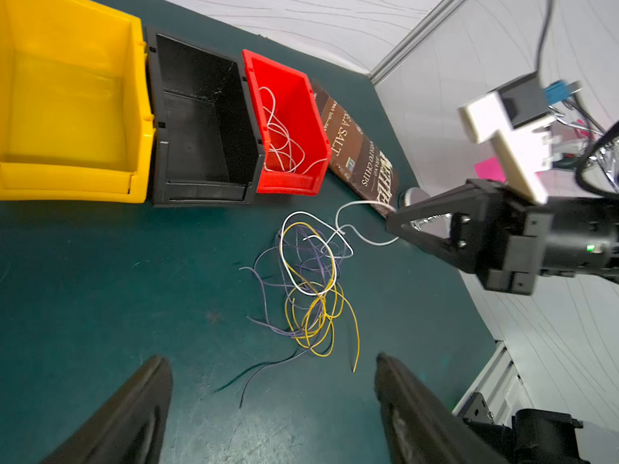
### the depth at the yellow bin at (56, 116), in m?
Maybe 0.282 m.

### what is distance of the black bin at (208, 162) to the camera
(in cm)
It's about 36.6 cm away.

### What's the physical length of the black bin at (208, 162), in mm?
Estimated 179 mm.

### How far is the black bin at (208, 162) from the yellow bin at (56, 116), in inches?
I'd say 6.4 in.

